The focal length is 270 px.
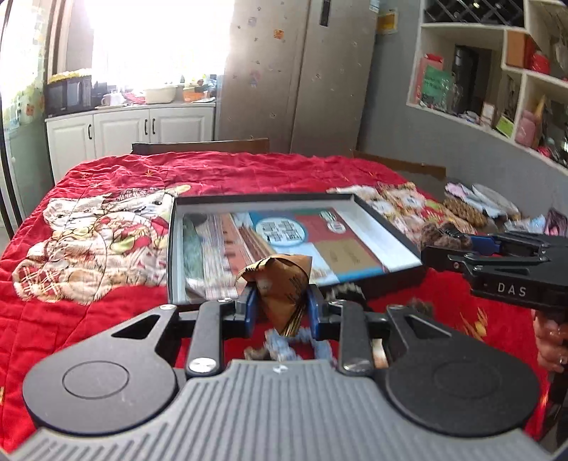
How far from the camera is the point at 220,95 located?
1314mm

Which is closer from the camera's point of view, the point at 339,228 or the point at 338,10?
the point at 339,228

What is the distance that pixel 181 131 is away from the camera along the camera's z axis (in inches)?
65.66

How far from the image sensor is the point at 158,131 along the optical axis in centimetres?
161.5

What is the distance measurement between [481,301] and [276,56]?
147.4 cm

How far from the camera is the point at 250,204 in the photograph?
424 millimetres

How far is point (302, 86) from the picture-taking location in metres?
1.396

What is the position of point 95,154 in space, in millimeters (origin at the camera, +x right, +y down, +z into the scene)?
(-1357, -516, 1534)

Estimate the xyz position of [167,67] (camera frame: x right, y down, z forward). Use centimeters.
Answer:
(-95.3, -131.6, 176.8)

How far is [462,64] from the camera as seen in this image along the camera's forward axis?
1.375m

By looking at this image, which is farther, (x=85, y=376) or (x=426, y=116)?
(x=426, y=116)

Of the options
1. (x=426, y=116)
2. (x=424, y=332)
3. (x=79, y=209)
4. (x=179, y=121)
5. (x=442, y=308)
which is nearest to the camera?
(x=424, y=332)

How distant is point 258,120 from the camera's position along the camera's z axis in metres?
1.443

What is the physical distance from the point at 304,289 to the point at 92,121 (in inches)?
78.85

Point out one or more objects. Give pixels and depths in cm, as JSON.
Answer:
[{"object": "clip", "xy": [446, 236], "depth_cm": 19.7}, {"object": "brown paper-wrapped packet", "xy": [284, 284], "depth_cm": 14.2}, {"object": "shallow black tray", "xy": [387, 223], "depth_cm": 39.6}, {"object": "red quilted cloth", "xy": [107, 319], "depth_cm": 21.5}]

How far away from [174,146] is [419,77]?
4.224 feet

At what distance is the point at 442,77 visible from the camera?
1.029 m

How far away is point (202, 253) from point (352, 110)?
156.0 centimetres
